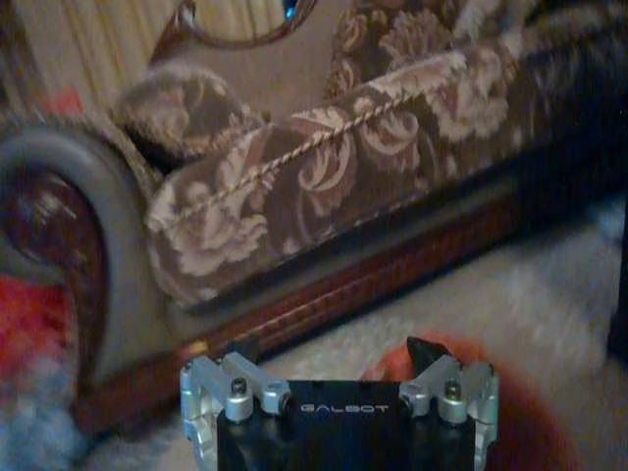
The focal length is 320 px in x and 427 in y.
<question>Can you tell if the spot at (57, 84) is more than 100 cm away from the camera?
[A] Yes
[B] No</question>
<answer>[A] Yes</answer>
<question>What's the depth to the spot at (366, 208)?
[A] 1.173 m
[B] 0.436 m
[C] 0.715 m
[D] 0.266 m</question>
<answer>[C] 0.715 m</answer>
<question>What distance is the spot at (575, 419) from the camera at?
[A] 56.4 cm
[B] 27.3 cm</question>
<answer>[A] 56.4 cm</answer>
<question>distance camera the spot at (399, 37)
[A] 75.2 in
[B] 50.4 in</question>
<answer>[B] 50.4 in</answer>
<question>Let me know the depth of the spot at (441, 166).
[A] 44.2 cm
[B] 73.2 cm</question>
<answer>[B] 73.2 cm</answer>
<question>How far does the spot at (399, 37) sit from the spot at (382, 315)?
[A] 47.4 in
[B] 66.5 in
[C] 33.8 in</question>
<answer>[C] 33.8 in</answer>
